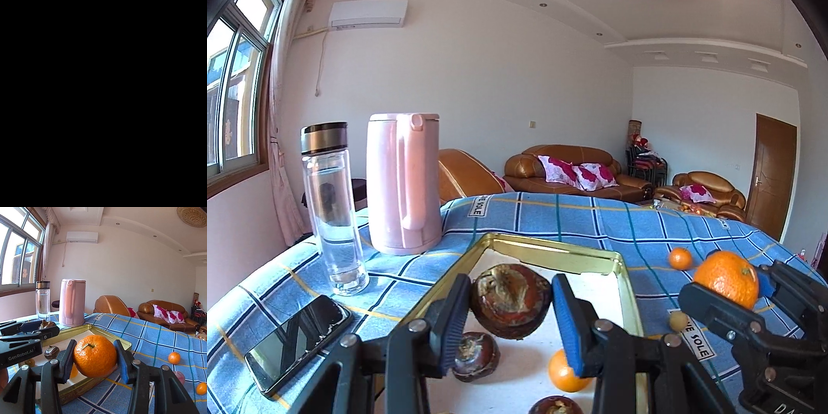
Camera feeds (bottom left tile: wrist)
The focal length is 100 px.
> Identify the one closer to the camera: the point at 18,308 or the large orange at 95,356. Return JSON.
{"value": "large orange at 95,356"}
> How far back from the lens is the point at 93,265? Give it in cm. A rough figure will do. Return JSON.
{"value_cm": 238}
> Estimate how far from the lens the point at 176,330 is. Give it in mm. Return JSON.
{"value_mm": 1957}
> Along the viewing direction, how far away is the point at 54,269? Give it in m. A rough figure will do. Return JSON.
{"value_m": 2.25}
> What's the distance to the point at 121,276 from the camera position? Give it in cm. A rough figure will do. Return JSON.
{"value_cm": 254}
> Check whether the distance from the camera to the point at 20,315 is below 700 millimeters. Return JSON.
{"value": false}
